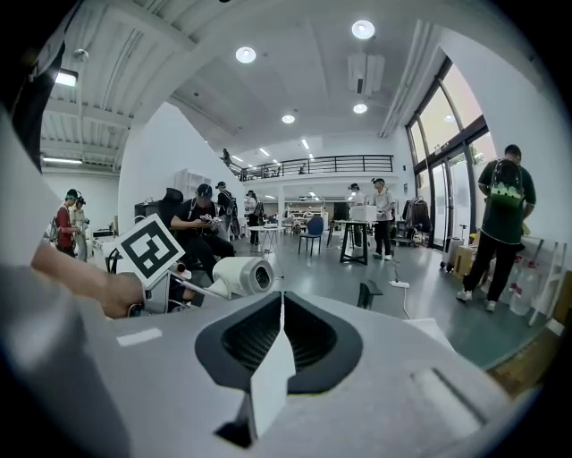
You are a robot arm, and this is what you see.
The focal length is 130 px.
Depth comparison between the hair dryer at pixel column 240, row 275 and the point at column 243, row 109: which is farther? The point at column 243, row 109
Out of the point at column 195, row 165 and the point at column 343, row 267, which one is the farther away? The point at column 195, row 165
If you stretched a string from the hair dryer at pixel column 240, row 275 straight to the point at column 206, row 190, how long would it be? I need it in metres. 1.45 metres
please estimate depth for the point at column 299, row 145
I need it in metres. 5.95 metres
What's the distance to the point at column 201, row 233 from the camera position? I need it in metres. 1.42 metres
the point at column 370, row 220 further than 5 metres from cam No
